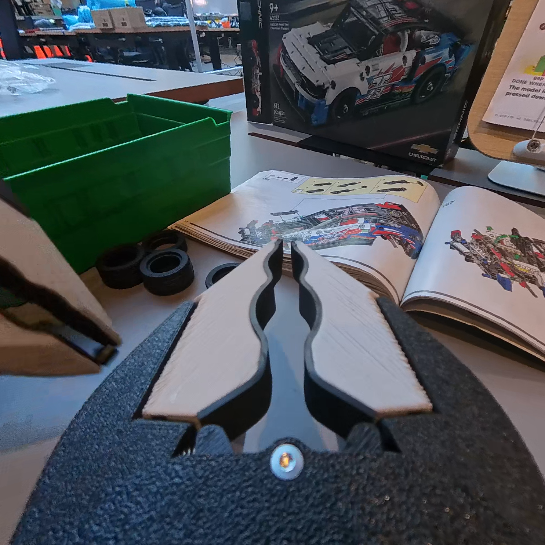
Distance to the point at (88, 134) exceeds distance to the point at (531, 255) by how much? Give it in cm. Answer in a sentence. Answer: Measured from the camera, the point at (88, 134) sits behind the point at (531, 255) by 17.6cm.
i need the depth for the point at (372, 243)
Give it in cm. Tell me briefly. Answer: The point at (372, 243) appears at a camera distance of 25.1cm.
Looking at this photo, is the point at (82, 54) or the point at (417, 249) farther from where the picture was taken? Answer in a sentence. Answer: For the point at (82, 54) versus the point at (417, 249), the deeper object is the point at (82, 54).
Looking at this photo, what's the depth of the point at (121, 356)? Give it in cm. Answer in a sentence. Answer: In camera coordinates, the point at (121, 356) has a depth of 22.3cm.
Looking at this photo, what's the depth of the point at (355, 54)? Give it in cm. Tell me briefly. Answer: The point at (355, 54) lies at roughly 47.2cm from the camera.
